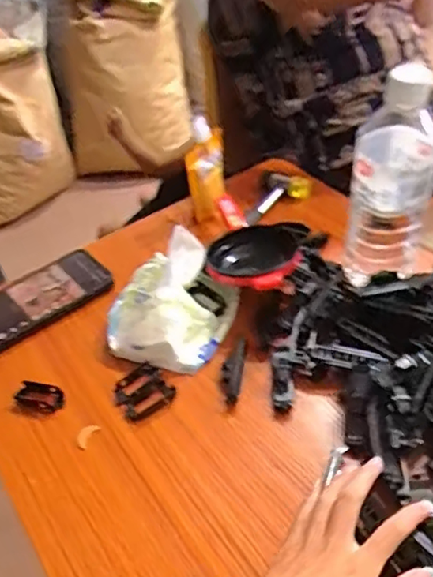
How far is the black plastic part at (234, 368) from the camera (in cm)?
55.0
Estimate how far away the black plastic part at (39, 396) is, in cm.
56.1
